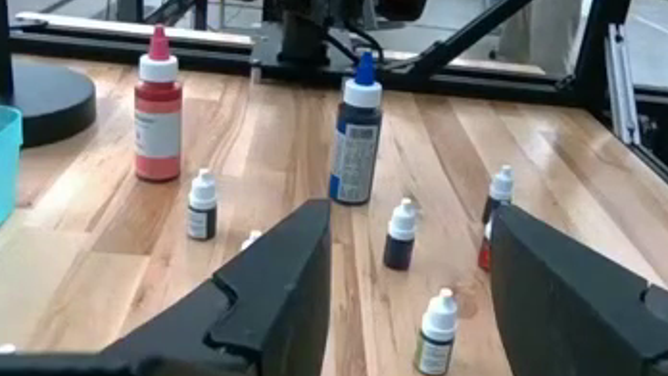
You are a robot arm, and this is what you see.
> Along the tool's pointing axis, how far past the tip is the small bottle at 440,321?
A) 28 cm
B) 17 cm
B) 17 cm
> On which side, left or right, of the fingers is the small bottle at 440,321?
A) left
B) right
B) right
